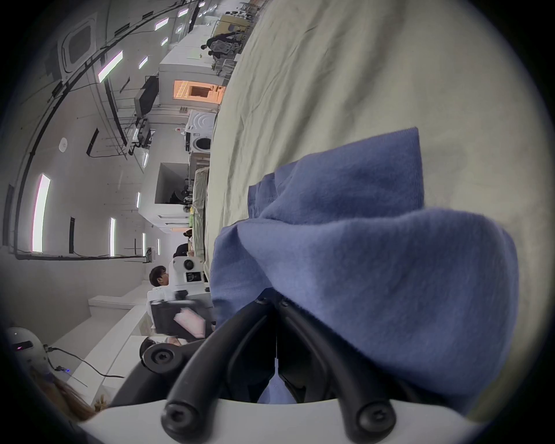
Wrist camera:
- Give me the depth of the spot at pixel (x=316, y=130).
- about 4.0 in
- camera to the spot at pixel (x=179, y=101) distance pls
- about 212.7 in
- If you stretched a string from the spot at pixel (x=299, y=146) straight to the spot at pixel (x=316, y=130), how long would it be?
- about 0.8 in
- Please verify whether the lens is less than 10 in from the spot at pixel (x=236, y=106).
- no
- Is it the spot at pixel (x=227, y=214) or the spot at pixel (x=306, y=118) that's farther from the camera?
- the spot at pixel (x=227, y=214)
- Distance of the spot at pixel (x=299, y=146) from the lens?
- about 4.7 in
